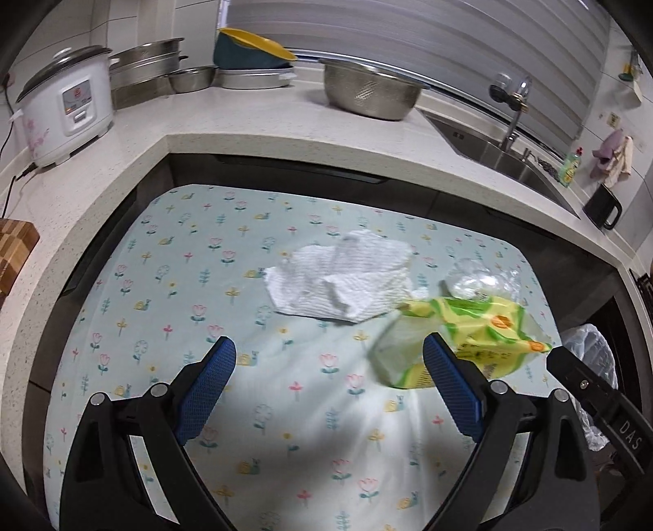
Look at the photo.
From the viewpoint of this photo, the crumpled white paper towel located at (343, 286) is 22.2 cm away.
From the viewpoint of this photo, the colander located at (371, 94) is 44.3 cm away.
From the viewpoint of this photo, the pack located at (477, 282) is 25.7 cm away.
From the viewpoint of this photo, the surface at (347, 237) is 24.9 cm away.
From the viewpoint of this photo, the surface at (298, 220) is 33.5 cm away.
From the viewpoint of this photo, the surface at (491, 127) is 75.5 cm away.
